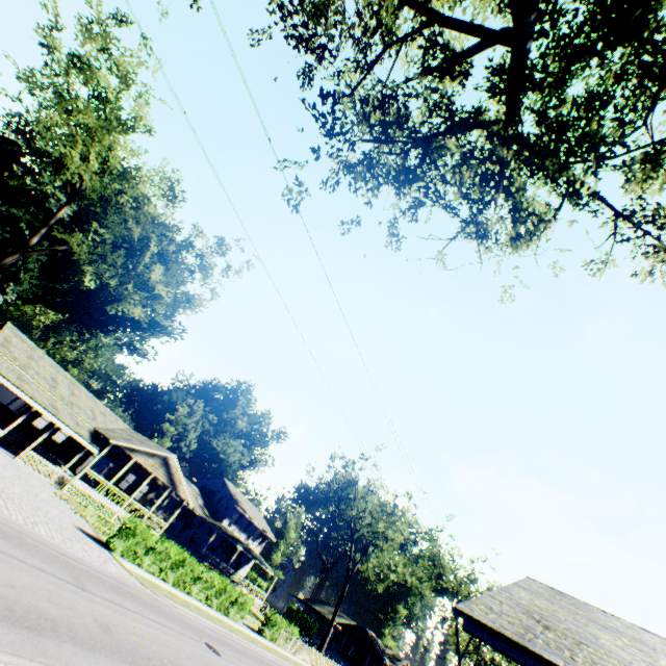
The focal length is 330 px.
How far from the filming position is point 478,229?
11617 millimetres

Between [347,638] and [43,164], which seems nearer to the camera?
[43,164]

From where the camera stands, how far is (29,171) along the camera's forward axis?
39312mm

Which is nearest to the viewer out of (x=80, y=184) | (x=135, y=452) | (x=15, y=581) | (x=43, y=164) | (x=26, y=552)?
(x=15, y=581)

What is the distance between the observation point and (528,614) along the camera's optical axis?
4.23 m

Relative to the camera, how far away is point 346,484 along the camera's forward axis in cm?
4416

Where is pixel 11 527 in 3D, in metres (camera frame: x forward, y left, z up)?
(12.58, 12.13, -7.33)

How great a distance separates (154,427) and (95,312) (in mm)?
25327

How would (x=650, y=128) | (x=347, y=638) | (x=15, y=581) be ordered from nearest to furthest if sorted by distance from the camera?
(x=650, y=128) < (x=15, y=581) < (x=347, y=638)

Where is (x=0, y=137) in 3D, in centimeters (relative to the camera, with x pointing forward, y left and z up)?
(3872, 3866, 2269)

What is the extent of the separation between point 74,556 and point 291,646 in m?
27.2

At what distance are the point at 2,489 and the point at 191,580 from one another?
13658mm

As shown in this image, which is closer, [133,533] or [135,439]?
[133,533]

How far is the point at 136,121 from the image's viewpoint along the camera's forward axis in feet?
63.4

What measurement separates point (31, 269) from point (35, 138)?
1589 centimetres

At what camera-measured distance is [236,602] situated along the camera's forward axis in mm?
26422

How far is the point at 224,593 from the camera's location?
25.5 m

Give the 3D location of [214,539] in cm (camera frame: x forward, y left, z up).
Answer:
(4481, 1589, -2780)

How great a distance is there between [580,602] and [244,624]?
31.5 metres

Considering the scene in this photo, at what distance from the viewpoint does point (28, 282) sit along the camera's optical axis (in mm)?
43094

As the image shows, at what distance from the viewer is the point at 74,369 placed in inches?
3071

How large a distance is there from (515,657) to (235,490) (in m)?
55.4

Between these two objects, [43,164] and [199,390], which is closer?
[43,164]
